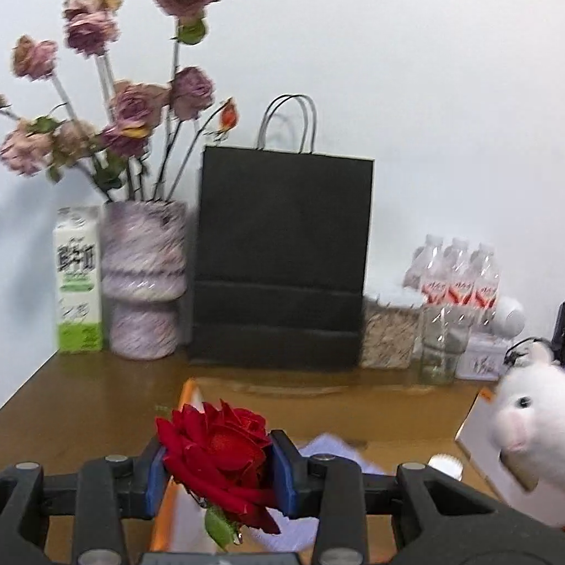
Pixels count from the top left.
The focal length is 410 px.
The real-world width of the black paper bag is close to 10.3 inches.
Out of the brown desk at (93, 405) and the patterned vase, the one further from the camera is the patterned vase.
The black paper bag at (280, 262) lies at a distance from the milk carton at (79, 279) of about 12.4 inches.
